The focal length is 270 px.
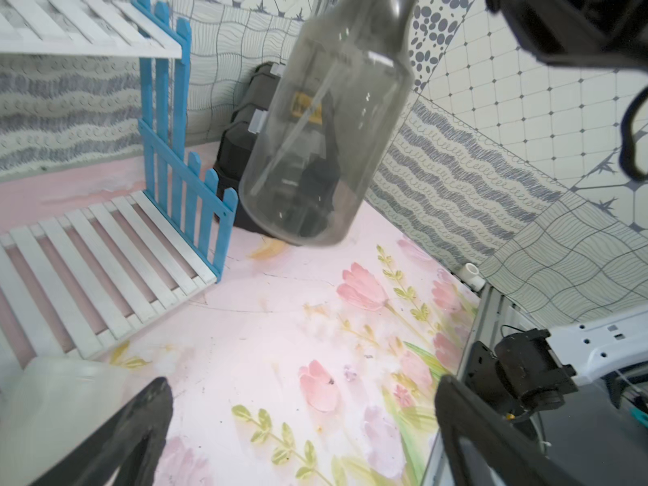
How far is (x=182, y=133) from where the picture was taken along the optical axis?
0.335m

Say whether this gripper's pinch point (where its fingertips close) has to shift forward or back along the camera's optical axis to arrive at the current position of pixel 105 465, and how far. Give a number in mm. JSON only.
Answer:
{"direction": "back", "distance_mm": 34}

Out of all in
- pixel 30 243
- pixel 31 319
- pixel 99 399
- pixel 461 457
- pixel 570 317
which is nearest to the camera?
pixel 461 457

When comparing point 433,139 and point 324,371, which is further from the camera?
point 433,139

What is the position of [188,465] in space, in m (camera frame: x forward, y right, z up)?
(0.283, -0.144, -0.220)

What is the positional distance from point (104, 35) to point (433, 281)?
0.669 meters

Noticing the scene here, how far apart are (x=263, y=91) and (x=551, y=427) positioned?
0.767 metres

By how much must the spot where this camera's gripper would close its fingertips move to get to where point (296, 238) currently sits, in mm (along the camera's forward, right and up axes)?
(67, -10, 51)

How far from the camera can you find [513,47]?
534 mm

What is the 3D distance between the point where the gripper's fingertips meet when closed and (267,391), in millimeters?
305

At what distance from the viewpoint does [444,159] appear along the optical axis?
26.76 inches

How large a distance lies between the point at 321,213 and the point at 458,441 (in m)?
0.111

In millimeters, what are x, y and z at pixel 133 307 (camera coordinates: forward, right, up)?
(335, -247, -78)

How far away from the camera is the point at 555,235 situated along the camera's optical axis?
619mm

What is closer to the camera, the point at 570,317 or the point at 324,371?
the point at 324,371

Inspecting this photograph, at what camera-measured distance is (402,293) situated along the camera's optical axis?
23.11 inches

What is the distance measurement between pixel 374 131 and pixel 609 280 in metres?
0.725

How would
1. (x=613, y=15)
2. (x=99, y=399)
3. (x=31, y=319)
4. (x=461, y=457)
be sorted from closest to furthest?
(x=461, y=457) → (x=613, y=15) → (x=99, y=399) → (x=31, y=319)

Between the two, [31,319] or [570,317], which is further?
[570,317]

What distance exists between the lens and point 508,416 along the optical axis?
463 millimetres

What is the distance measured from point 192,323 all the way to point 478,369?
19.30 inches

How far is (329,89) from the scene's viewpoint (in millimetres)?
130

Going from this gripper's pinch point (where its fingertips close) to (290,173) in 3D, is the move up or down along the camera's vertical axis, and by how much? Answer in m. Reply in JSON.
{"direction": "up", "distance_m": 0.084}

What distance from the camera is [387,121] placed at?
0.478 feet

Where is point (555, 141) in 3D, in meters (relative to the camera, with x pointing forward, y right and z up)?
(0.557, 0.444, 0.185)

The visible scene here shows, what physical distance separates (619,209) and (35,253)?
95.0 centimetres

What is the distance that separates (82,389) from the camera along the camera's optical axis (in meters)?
0.222
